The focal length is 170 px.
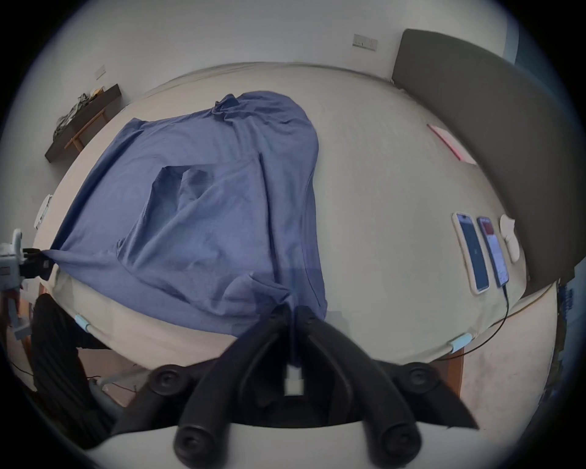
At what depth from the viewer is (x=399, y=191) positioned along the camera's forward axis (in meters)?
0.251

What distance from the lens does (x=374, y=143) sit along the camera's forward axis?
0.311 m

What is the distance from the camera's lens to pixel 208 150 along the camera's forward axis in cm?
26.3

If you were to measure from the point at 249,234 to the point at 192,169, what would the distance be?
0.156 meters

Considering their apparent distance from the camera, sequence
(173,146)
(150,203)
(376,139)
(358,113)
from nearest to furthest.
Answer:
(150,203), (173,146), (376,139), (358,113)

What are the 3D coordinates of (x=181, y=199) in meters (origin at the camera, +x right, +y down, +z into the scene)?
(-0.159, -0.051, 0.212)

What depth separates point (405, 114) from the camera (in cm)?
44.6

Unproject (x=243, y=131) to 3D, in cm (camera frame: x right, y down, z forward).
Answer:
(-9.3, -19.8, 28.5)

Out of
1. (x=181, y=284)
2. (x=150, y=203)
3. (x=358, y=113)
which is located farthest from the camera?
(x=358, y=113)

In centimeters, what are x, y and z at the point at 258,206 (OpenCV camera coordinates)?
(-4.2, -3.5, 21.1)

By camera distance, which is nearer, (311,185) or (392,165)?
(311,185)

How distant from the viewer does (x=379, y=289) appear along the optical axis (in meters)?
0.179

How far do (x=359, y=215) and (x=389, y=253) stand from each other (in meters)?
0.064

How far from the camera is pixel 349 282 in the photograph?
0.182 m

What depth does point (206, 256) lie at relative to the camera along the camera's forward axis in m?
0.182

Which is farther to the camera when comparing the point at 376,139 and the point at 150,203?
the point at 376,139

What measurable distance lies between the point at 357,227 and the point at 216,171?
21.8 cm

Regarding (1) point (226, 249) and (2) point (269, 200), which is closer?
(1) point (226, 249)

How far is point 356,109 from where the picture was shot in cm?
39.6

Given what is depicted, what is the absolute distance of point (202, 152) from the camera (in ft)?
0.857

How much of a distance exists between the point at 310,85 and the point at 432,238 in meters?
0.637

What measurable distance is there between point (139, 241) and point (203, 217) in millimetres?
108

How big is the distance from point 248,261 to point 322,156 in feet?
0.690
